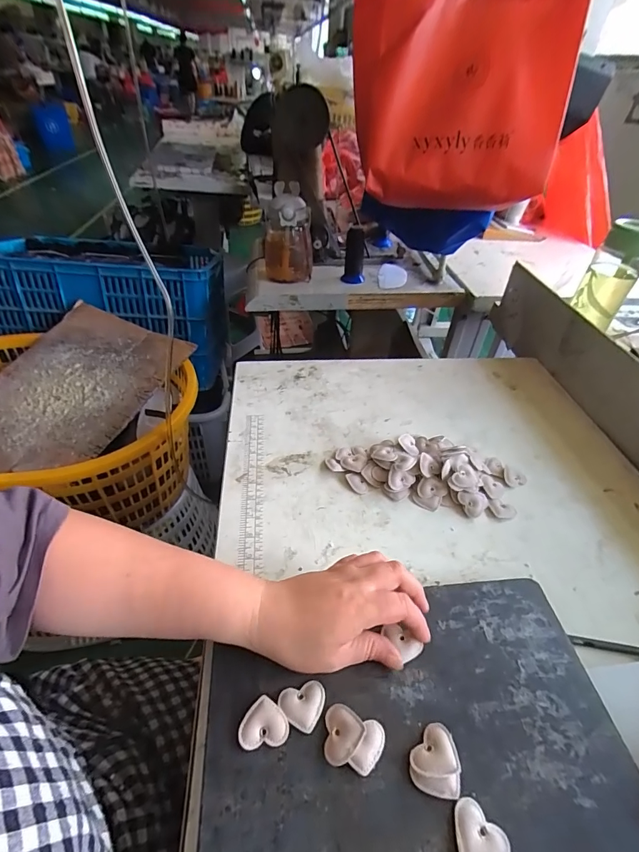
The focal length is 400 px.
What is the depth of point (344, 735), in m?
0.277
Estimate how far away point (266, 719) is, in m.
0.284
